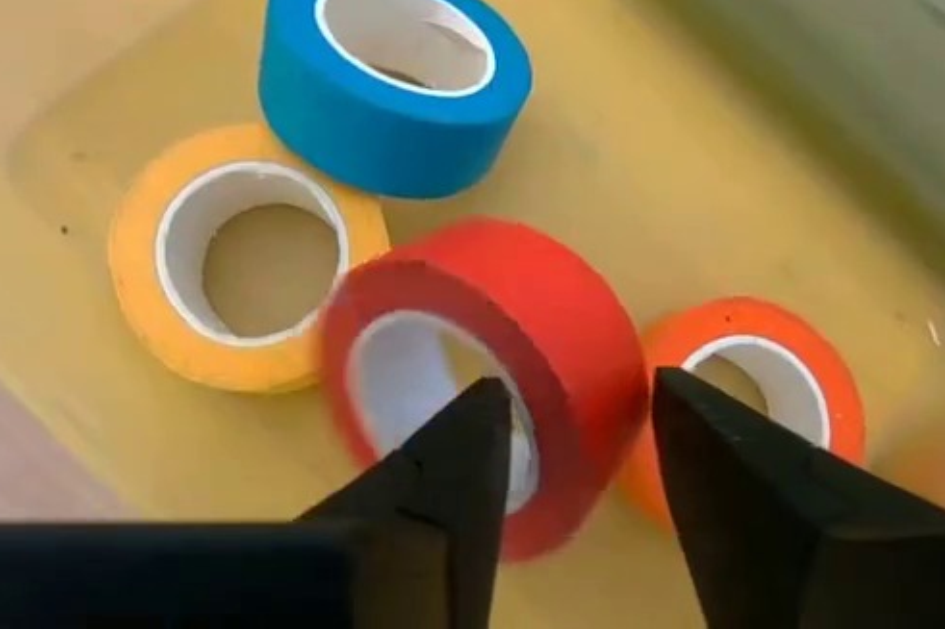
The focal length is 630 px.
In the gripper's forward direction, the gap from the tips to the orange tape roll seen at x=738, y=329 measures 4 cm.
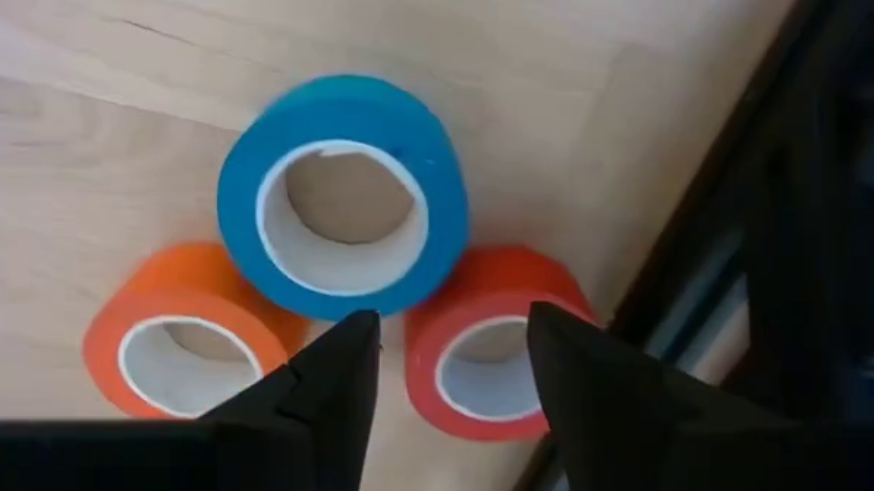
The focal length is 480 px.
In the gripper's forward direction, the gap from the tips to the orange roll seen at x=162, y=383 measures 3 cm.
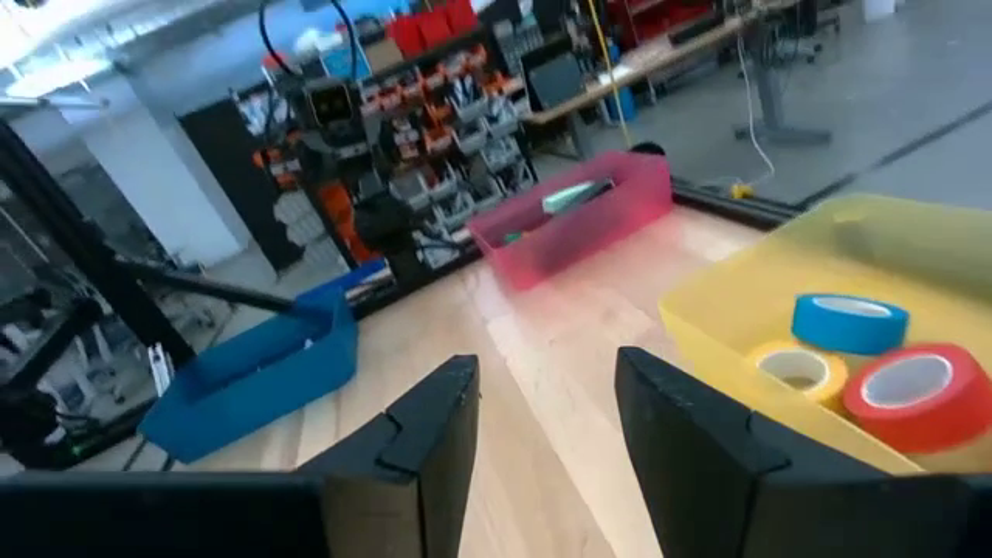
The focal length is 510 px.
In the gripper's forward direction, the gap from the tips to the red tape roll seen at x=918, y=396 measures 13 cm.
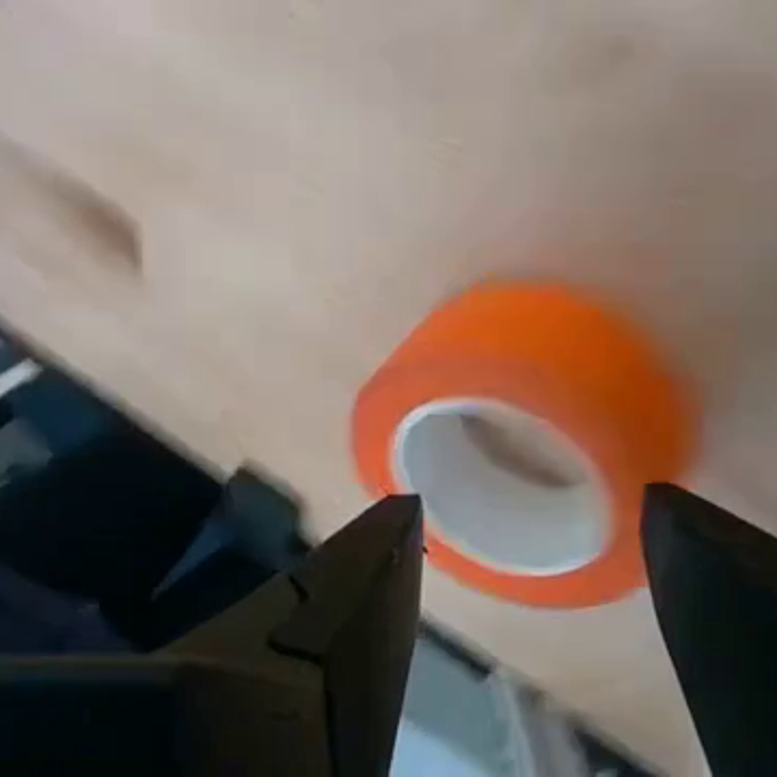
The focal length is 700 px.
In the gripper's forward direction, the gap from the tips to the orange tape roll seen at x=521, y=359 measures 1 cm.
